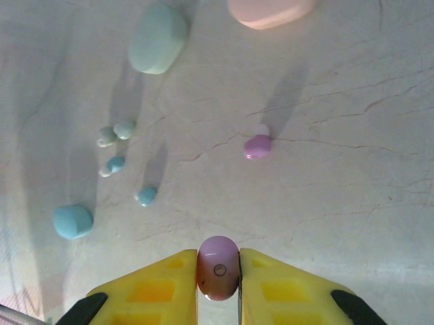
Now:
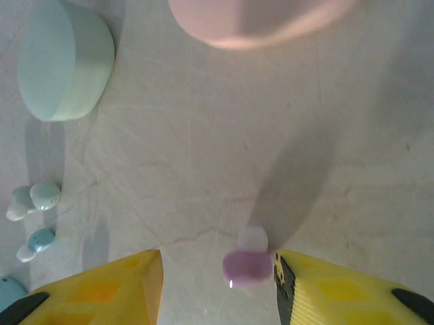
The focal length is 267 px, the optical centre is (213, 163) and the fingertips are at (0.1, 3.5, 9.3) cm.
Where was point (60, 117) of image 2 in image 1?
[150, 71]
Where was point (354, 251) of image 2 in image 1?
[313, 132]
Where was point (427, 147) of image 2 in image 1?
[345, 72]
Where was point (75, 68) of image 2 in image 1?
[168, 41]
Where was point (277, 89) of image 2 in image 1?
[277, 50]
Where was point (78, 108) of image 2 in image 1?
[162, 66]
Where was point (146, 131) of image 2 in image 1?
[201, 80]
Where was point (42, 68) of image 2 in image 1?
[147, 42]
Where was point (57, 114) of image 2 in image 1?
[150, 69]
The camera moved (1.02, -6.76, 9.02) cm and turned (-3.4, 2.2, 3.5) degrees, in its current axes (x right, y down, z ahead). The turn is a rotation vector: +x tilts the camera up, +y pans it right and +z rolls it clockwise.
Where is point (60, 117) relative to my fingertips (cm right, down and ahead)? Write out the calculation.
Match in image 1: (150, 71)
Lens distortion: small
Corrected for the turn = (150, 71) rotated by (3.4, -2.2, -3.5) degrees = (131, 56)
Parallax in x = 131 − 60 = 71 px
Pixels from centre = 131 − 213 = -82 px
Depth = (focal length × move right − pixels from centre × move ahead) / parallax = (267 × 1.02 − (-82) × 9.02) / 71 = (272.34 − (-739.64)) / 71 = 1011.98 / 71 = 14.3 cm
Right of the camera = (x − centre x) × depth / focal length = (60 − 213) × 14.3 / 267 = -8.2 cm
Down from the camera = (y − centre y) × depth / focal length = (117 − 163) × 14.3 / 267 = -2.5 cm
From the fingertips = (right, down, depth) − fingertips = (-8.2, -2.5, 14.3) − (0.1, 3.5, 9.3) = (-8.3, -6.0, 5.0) cm
Would the fingertips close on that exact spot? no
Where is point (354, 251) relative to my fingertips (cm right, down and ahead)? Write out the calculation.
Match in image 1: (313, 132)
Lens distortion: small
Corrected for the turn = (313, 132) rotated by (3.4, -2.2, -3.5) degrees = (300, 111)
Parallax in y = 111 − 251 = -140 px
Pixels from centre = 111 − 163 = -52 px
Depth = (focal length × move down − pixels from centre × move ahead) / parallax = (267 × (-6.76) − (-52) × 9.02) / (-140) = (-1804.92 − (-469.04)) / (-140) = -1335.88 / (-140) = 9.5 cm
Right of the camera = (x − centre x) × depth / focal length = (354 − 213) × 9.5 / 267 = 5.0 cm
Down from the camera = (y − centre y) × depth / focal length = (251 − 163) × 9.5 / 267 = 3.1 cm
From the fingertips = (right, down, depth) − fingertips = (5.0, 3.1, 9.5) − (0.1, 3.5, 9.3) = (4.9, -0.4, 0.2) cm
Would the fingertips close on that exact spot? maybe
